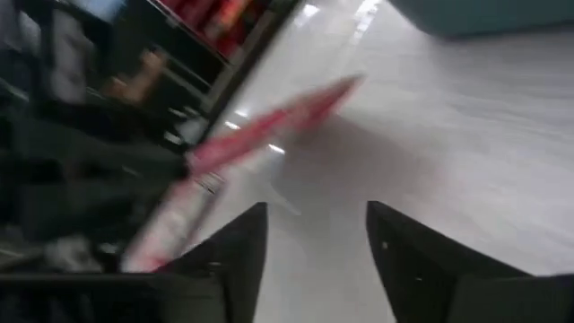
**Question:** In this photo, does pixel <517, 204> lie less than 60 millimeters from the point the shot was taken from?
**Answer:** No.

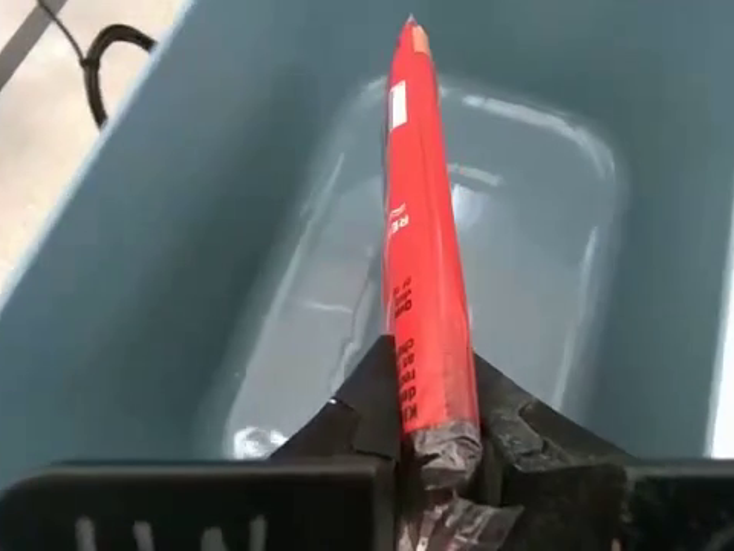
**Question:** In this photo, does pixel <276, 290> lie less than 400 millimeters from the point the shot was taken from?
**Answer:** Yes.

